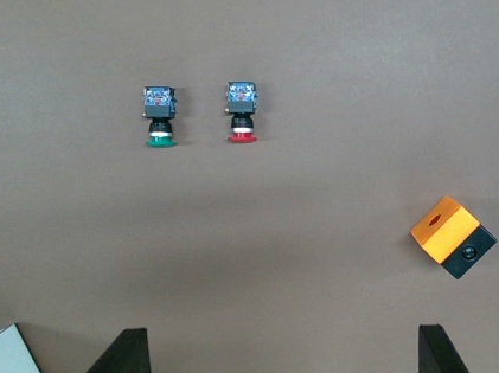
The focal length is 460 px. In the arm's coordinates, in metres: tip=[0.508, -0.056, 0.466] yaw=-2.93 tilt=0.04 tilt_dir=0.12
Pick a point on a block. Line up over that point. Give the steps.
Block: at (455, 239)
Where the gripper would land: (315, 171)
Error right in the picture ≈ 0.176 m
Error up in the picture ≈ -0.078 m
Picture right, in the arm's axes = (cos(yaw), sin(yaw)) = (cos(-2.93), sin(-2.93)) = (-0.978, -0.210)
Picture up, in the arm's axes = (-sin(yaw), cos(yaw)) = (0.210, -0.978)
Move = error right × picture right + error up × picture up = 0.176 × (-0.978, -0.210) + (-0.078) × (0.210, -0.978) = (-0.189, 0.039) m
Target = tip + move = (0.508, -0.056) + (-0.189, 0.039) = (0.319, -0.017) m
Length of the move = √((-0.189)² + 0.039²) = 0.193 m
Already lined up (within 0.02 m)? 0.193 ≥ 0.02, so no
